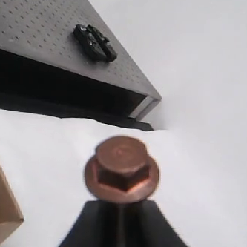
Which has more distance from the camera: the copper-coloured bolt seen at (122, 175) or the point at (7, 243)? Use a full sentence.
Of the two, the point at (7, 243) and the copper-coloured bolt seen at (122, 175), the farther is the point at (7, 243).

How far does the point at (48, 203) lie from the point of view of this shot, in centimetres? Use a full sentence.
The point at (48, 203) lies at roughly 44.2 centimetres from the camera.

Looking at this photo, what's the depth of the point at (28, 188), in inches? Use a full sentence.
Looking through the camera, the point at (28, 188) is about 17.1 inches away.

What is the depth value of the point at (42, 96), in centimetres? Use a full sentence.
Seen from the camera, the point at (42, 96) lies at a depth of 63.8 centimetres.

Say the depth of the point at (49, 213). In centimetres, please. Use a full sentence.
From the viewpoint of this photo, the point at (49, 213) is 42.9 centimetres away.

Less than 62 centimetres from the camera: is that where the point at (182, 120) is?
no

